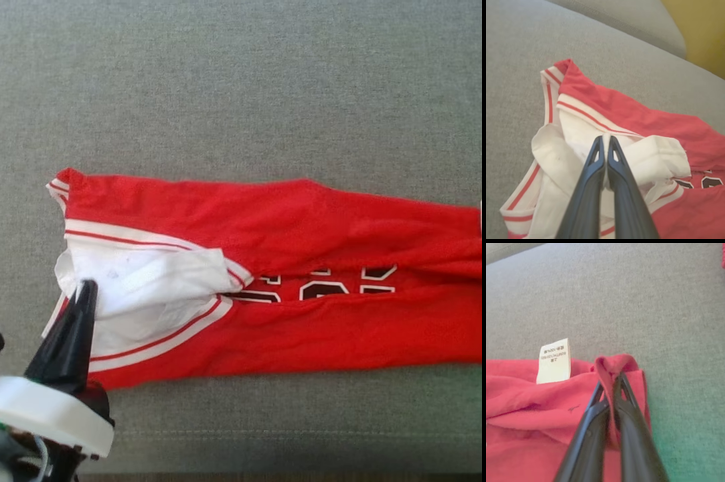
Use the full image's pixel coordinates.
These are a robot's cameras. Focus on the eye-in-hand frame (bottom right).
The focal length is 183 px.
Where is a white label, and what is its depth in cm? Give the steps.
Position in the image: (554, 361)
Edge pixels: (551, 343), (554, 381)
Apparent size = √((554 − 551)² + (381 − 343)²) = 38 px
Actual size ≈ 2.9 cm
Distance from the camera = focal length × actual size / apparent size = 183 × 2.9 / 38 = 14.0 cm
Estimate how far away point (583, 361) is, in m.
0.151
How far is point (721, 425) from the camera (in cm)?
12.0
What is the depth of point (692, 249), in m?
0.199
